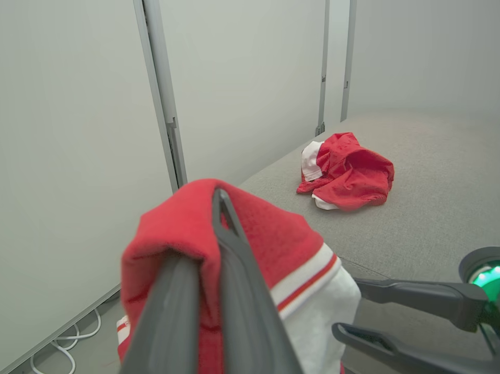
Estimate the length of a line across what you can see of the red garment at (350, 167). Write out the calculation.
Real size ≈ 12.5 cm
Edge pixels: (336, 205), (360, 145)
Apparent size = √((360 - 336)² + (205 - 145)²) = 65 px
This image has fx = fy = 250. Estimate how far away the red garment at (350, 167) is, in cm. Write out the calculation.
Distance from the camera = focal length × real size / apparent size = 250 × 12.5 / 65 = 48.1 cm
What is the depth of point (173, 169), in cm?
83.2
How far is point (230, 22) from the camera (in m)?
0.85
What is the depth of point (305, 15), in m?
1.16
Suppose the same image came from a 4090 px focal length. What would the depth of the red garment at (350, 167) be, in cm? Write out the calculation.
Distance from the camera = focal length × real size / apparent size = 4090 × 12.5 / 65 = 786.5 cm
